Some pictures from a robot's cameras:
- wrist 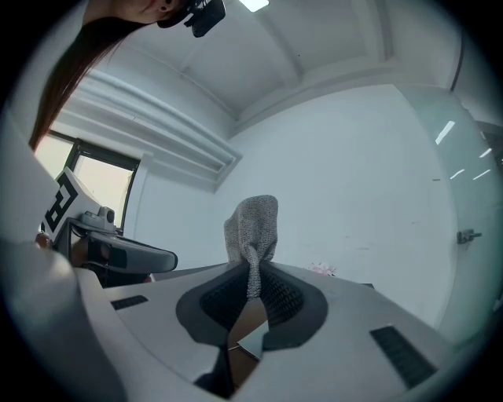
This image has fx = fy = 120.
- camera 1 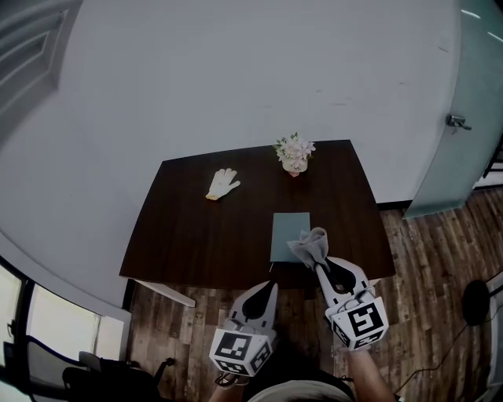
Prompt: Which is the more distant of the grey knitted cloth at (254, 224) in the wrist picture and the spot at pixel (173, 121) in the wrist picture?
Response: spot at pixel (173, 121) in the wrist picture

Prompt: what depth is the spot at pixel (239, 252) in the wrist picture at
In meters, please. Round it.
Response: 0.1

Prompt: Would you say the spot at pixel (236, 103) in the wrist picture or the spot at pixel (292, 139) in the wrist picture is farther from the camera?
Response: spot at pixel (236, 103) in the wrist picture

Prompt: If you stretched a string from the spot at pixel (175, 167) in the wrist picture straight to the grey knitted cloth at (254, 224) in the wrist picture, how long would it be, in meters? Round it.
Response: 1.7

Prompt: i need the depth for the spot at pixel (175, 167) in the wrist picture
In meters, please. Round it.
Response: 1.4

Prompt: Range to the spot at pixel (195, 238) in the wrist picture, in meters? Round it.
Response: 1.4

